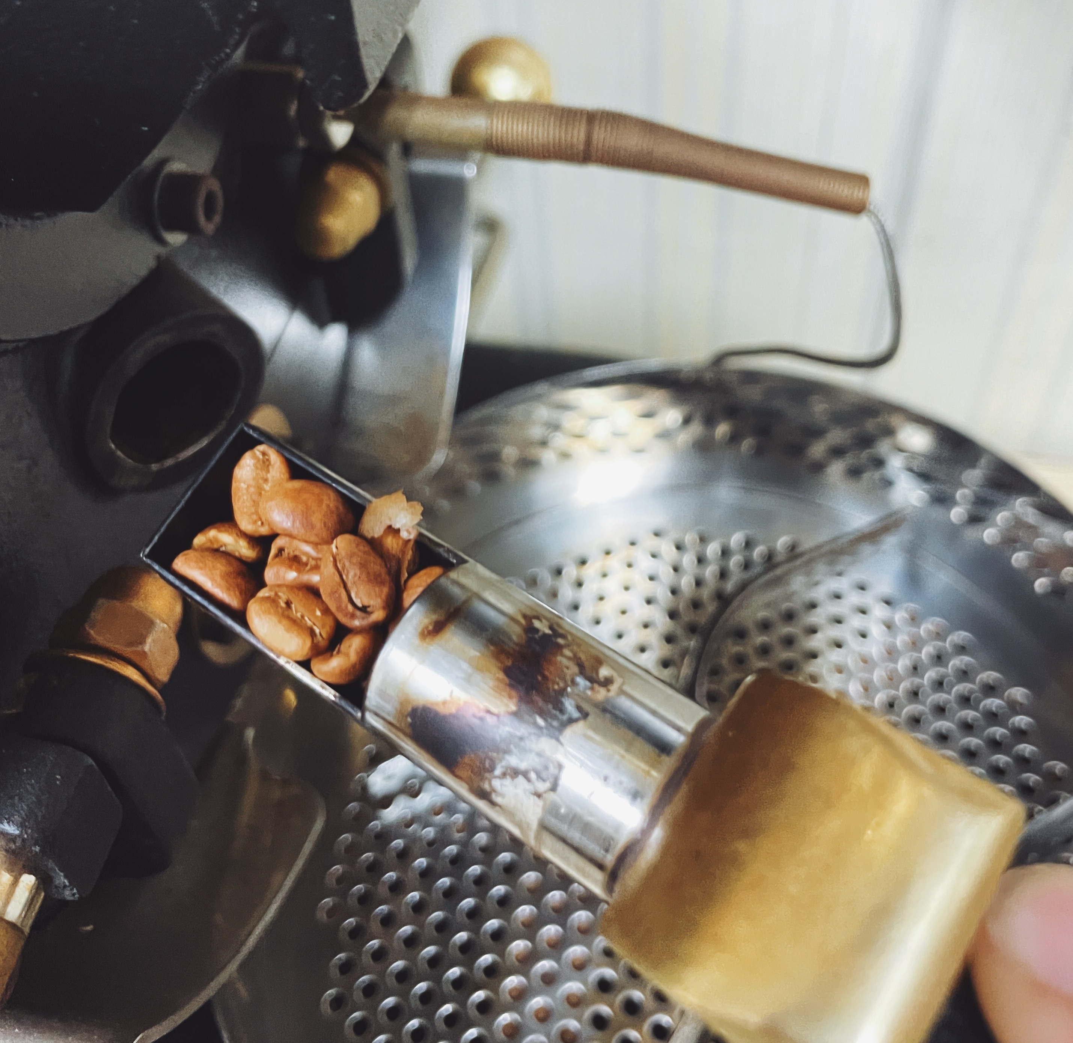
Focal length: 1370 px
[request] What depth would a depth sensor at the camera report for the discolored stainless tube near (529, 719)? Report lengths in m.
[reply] 0.153 m.
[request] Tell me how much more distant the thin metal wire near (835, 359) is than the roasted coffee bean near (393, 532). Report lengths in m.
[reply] 0.083 m.
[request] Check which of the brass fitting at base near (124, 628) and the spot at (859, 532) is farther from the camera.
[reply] The spot at (859, 532).
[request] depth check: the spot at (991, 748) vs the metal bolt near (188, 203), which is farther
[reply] The spot at (991, 748).
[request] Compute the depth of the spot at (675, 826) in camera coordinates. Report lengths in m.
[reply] 0.150 m.
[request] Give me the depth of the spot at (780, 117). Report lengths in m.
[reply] 0.269 m.
